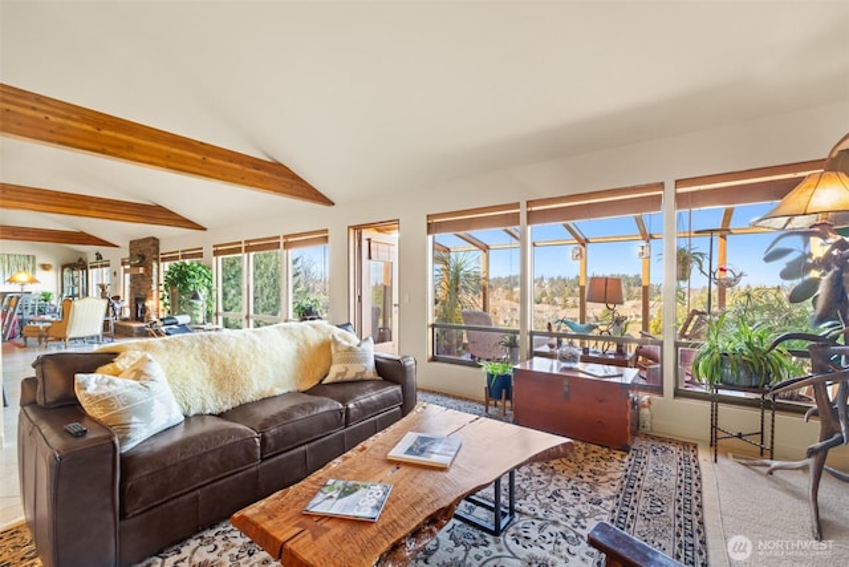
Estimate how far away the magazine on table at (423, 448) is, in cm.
169.5
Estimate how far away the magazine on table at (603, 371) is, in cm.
290.4
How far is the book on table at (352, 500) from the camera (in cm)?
132.1
